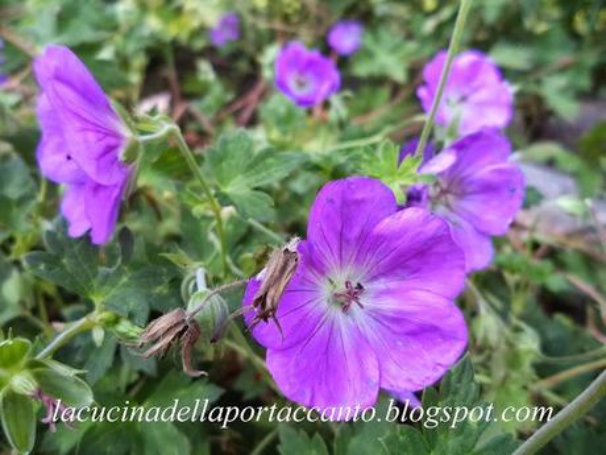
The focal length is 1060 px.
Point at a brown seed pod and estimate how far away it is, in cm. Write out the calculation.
Pixel: (275, 282)
Endpoints: (252, 329), (294, 238)
Size in the image = sqrt((294 - 252)^2 + (329 - 238)^2) = 100 px
Physical size: about 1.7 cm
Depth = focal length * physical size / size in the image = 1060 * 1.7 / 100 = 18.0 cm
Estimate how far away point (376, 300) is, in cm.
21.1
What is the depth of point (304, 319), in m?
0.202
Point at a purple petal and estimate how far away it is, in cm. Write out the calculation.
Pixel: (82, 114)
Endpoints: (48, 46), (117, 182)
Size in the image = sqrt((117 - 48)^2 + (182 - 46)^2) = 153 px
Physical size: about 3.0 cm
Depth = focal length * physical size / size in the image = 1060 * 3.0 / 153 = 20.8 cm
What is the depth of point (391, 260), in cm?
20.5
